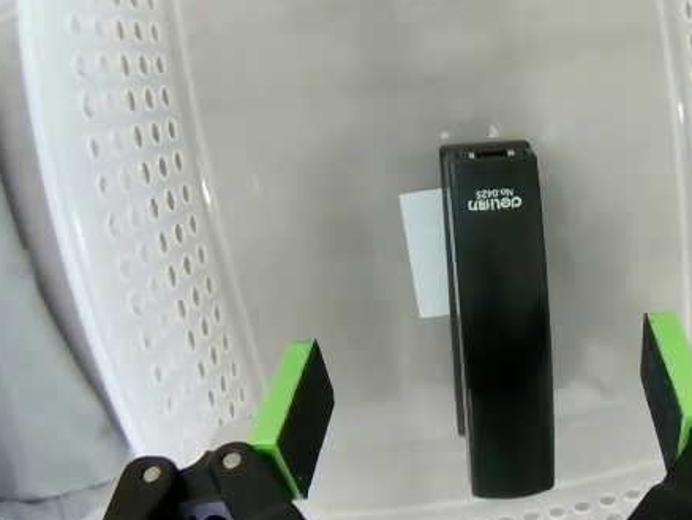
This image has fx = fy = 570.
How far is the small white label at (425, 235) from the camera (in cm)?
22.6
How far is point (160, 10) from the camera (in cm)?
19.1
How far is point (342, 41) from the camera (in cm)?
20.0
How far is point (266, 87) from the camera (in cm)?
20.3
